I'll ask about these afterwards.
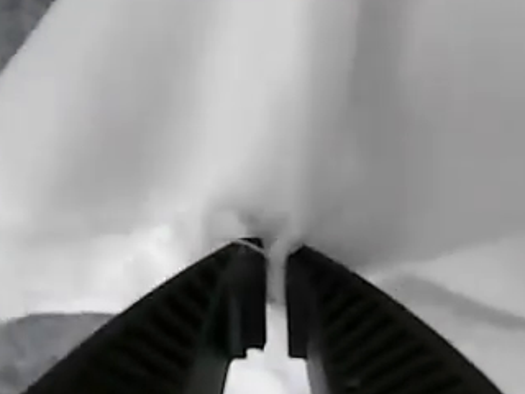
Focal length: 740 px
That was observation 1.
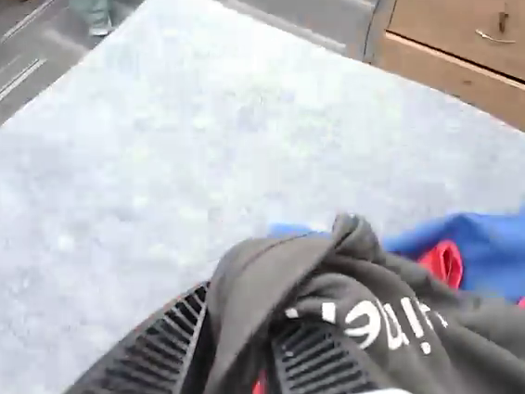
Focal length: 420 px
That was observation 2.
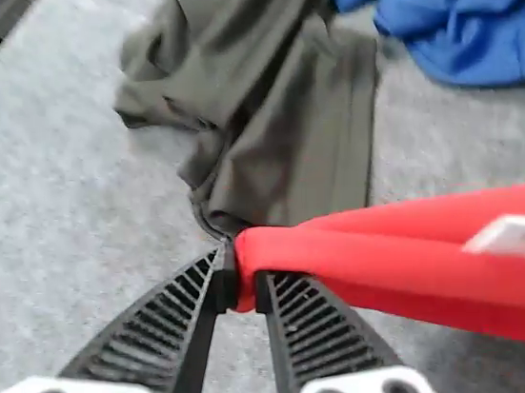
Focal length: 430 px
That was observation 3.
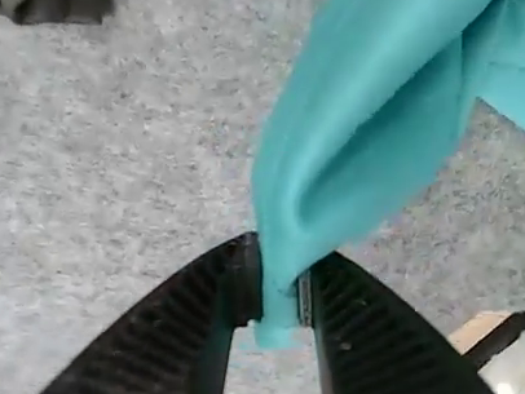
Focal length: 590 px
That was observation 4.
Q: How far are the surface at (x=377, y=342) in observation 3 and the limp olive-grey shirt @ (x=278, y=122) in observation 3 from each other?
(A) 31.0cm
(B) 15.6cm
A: B
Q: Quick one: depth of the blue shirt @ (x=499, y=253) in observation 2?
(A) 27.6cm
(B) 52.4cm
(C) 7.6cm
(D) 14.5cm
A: A
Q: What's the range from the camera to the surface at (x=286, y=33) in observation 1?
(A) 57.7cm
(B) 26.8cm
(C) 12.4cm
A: C
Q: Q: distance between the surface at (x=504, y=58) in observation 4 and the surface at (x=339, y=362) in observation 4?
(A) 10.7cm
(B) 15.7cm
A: A
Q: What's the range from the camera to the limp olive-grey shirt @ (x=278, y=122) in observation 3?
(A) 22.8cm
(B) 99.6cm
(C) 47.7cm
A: A
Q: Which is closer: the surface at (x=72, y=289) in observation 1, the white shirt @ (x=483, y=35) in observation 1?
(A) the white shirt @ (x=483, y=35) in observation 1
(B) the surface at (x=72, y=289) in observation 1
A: A
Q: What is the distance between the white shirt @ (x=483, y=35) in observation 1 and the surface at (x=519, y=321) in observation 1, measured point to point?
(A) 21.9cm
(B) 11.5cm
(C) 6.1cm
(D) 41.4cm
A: C
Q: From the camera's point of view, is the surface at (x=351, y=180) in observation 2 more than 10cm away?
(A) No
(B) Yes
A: B
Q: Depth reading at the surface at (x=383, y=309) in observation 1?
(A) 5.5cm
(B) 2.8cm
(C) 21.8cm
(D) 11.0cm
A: D
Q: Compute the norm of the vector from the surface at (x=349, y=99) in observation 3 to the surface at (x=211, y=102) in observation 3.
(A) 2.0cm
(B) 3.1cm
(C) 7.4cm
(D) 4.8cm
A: C
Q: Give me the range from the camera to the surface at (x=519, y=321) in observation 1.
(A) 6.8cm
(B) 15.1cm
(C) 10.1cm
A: B
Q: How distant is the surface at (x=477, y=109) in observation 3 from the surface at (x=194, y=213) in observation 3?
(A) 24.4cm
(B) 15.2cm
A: B
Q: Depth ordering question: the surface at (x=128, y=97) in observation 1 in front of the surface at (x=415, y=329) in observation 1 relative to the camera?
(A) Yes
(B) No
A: B
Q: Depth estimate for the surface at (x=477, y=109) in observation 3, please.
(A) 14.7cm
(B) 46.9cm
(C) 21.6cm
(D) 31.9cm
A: C
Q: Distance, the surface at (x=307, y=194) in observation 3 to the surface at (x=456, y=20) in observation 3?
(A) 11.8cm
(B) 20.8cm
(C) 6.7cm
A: A
